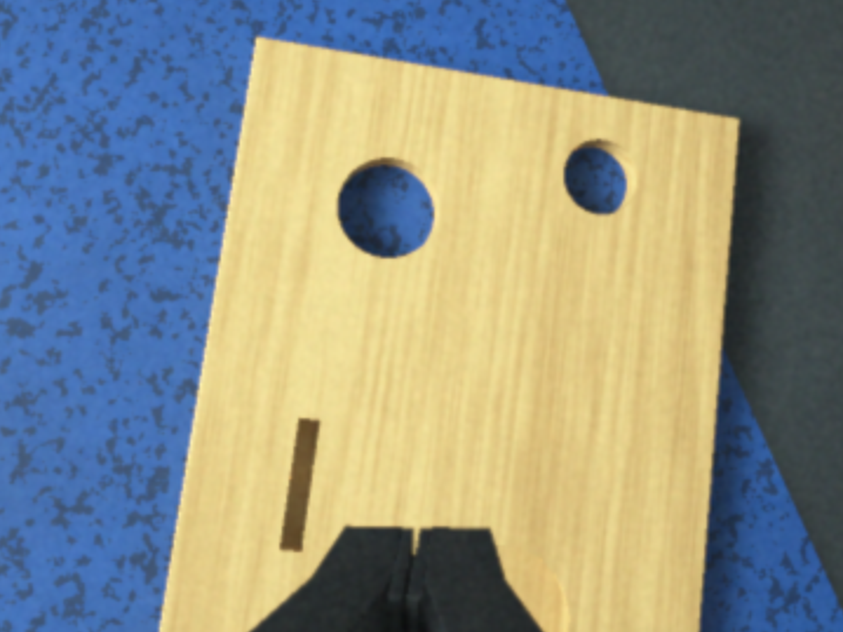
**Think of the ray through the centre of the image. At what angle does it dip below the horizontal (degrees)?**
83

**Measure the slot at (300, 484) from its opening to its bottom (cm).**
0.8

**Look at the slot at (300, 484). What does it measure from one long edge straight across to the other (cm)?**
0.7

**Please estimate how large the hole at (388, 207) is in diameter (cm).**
3.1

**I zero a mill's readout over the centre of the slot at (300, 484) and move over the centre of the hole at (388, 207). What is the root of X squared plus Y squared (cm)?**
8.4

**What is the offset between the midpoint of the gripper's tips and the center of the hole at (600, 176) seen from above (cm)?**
11.7

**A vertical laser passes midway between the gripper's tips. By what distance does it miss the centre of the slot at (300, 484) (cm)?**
2.0

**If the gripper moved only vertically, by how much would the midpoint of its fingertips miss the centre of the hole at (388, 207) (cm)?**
8.1

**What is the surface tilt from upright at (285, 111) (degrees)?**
90

